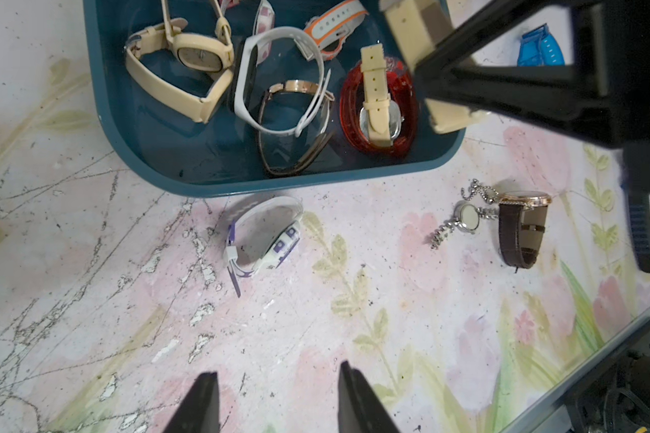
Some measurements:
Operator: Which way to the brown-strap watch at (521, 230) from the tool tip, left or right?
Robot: I'd say right.
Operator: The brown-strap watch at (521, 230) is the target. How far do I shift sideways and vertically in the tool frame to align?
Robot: It's 24.5cm right and 9.2cm down.
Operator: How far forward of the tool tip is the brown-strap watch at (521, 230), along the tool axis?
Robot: Something like 23.0cm.
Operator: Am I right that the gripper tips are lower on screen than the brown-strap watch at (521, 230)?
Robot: Yes.
